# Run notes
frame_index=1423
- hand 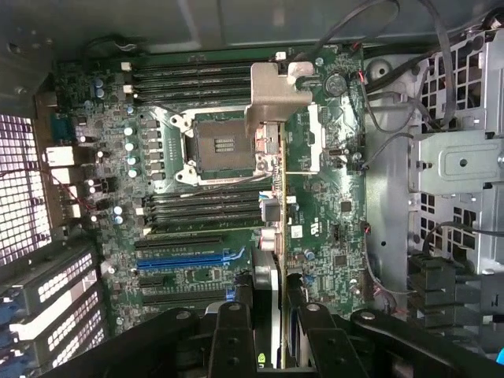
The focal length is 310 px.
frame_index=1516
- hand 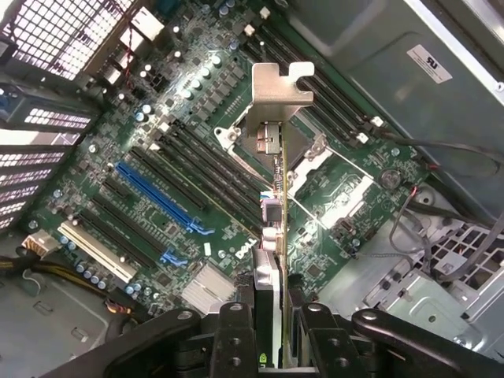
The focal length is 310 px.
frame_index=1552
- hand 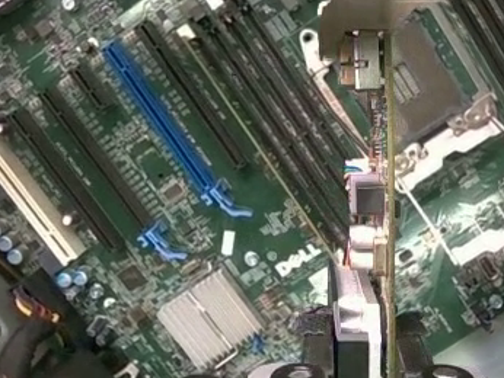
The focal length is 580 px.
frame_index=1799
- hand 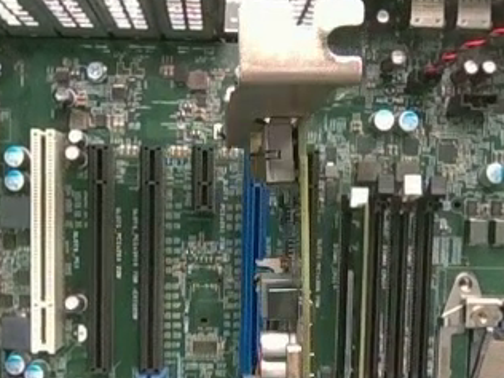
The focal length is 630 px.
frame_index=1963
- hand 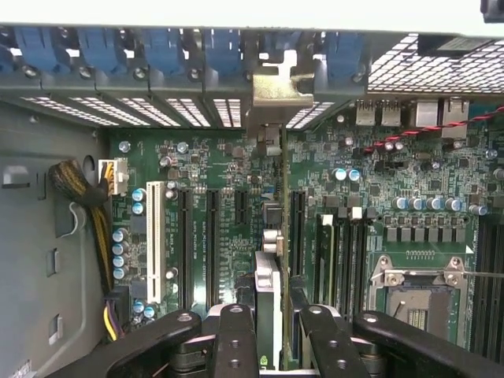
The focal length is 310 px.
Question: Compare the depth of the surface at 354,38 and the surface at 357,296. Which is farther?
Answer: the surface at 357,296

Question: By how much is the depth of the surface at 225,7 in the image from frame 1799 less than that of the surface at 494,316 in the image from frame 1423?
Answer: 3.8 centimetres

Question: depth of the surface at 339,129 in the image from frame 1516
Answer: 30.6 centimetres

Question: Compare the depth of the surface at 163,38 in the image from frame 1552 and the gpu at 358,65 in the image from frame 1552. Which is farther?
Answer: the surface at 163,38 in the image from frame 1552

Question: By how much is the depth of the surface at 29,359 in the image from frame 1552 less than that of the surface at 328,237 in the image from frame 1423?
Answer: 5.4 centimetres

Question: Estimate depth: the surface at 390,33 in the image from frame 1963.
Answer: 7.8 centimetres

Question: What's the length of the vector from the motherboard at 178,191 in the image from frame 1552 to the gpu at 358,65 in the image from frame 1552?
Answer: 19.6 centimetres

